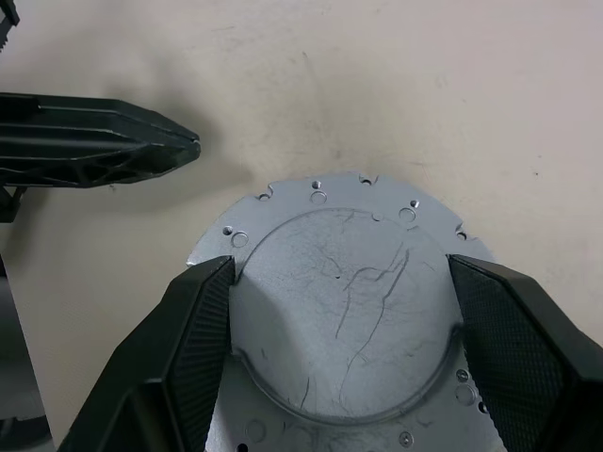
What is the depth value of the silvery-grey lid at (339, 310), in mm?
90
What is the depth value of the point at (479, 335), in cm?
8.1
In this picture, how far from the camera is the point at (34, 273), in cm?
14.9
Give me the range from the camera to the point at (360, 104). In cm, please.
17.8
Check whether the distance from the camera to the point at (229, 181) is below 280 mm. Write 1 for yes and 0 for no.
1
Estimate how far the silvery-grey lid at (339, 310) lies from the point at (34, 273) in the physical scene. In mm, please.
130
